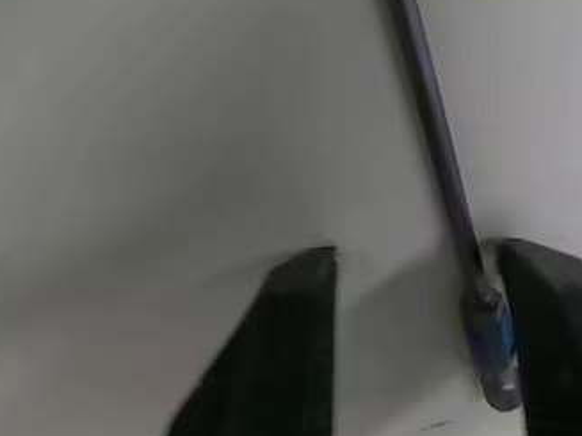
the surface at x=48, y=246 distance to camera = 9.9 centimeters
lens-to-surface at x=527, y=237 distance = 9.8 centimeters
distance between the surface at x=458, y=13 and the surface at x=48, y=246 = 6.2 centimeters
the surface at x=458, y=13 camera depth = 8.5 centimeters
